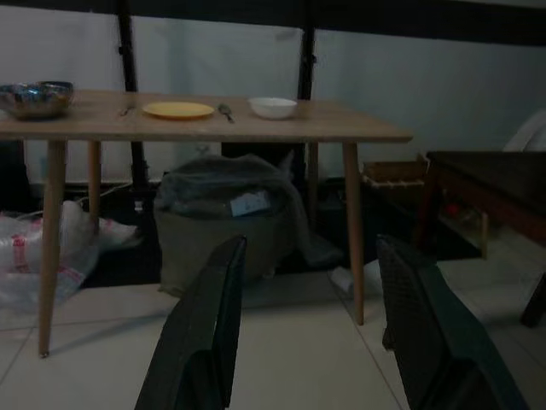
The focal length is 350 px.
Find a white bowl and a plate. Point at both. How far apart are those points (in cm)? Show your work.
White bowl: pixel (274, 108), depth ≈ 96.2 cm
Plate: pixel (171, 110), depth ≈ 96.8 cm
Difference across the image ≈ 28.7 cm
Depth difference = 96.8 - 96.2 = 0.6 cm
Distance = sqrt(difference across the image^2 + depth difference^2) = sqrt(28.7^2 + 0.6^2) = 28.7 cm
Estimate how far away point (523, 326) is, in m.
1.16
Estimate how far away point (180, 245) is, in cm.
107.5
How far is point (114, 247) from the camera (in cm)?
141.7
